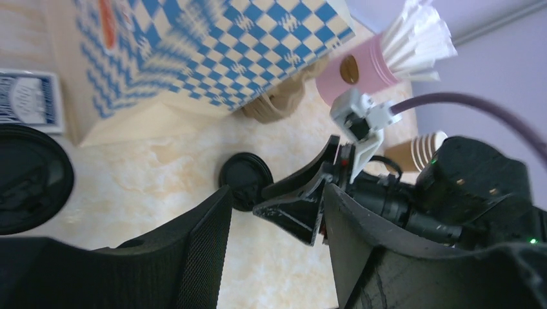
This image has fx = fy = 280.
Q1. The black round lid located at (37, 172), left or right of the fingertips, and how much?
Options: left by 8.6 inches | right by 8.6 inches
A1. left by 8.6 inches

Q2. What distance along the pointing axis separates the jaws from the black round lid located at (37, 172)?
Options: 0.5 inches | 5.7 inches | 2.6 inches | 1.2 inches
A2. 2.6 inches

